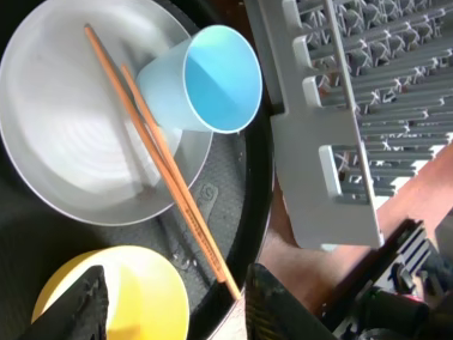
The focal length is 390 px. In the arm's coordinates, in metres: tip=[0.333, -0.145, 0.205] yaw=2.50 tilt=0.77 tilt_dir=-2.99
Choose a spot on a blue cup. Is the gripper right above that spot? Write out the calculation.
Blue cup: at (200, 85)
Where the gripper would land: (6, 209)
Gap right in the image ≈ 0.129 m
Gap up in the image ≈ 0.096 m
Image right, in the arm's axes = (cos(yaw), sin(yaw)) = (cos(2.50), sin(2.50)) = (-0.801, 0.598)
Image up, in the arm's axes = (-sin(yaw), cos(yaw)) = (-0.598, -0.801)
Move = gap right * image right + gap up * image up = 0.129 * (-0.801, 0.598) + 0.096 * (-0.598, -0.801) = (-0.161, 0.000) m
Goal = tip + move = (0.333, -0.145) + (-0.161, 0.000) = (0.172, -0.145) m
Length of the move = sqrt((-0.161)^2 + 0.000^2) = 0.161 m
Lined up (within 0.02 m)? 0.161 >= 0.02, so no
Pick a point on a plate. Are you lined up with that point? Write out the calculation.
Plate: at (76, 149)
Where the gripper would land: (6, 209)
Gap right in the image ≈ 0.049 m
Gap up in the image ≈ 0.045 m
Image right, in the arm's axes = (cos(yaw), sin(yaw)) = (cos(2.50), sin(2.50)) = (-0.801, 0.598)
Image up, in the arm's axes = (-sin(yaw), cos(yaw)) = (-0.598, -0.801)
Move = gap right * image right + gap up * image up = 0.049 * (-0.801, 0.598) + 0.045 * (-0.598, -0.801) = (-0.066, -0.007) m
Goal = tip + move = (0.333, -0.145) + (-0.066, -0.007) = (0.267, -0.152) m
Length of the move = sqrt((-0.066)^2 + (-0.007)^2) = 0.066 m
Lined up (within 0.02 m)? 0.066 >= 0.02, so no
